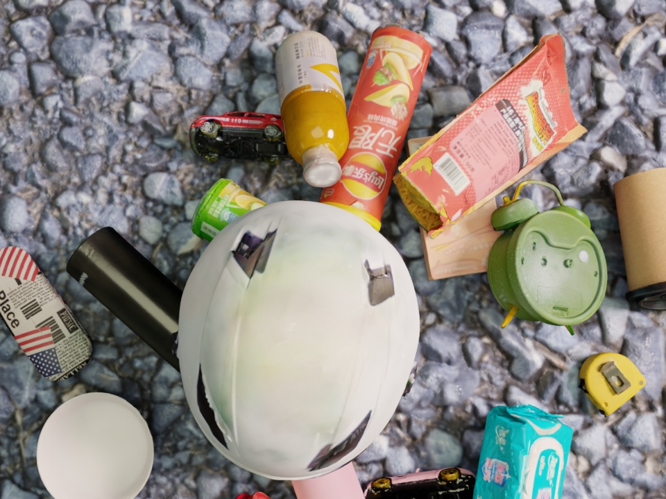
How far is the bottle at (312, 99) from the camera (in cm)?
65.7
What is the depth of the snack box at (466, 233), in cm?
69.7
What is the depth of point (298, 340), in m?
0.477
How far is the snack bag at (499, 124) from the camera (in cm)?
64.4
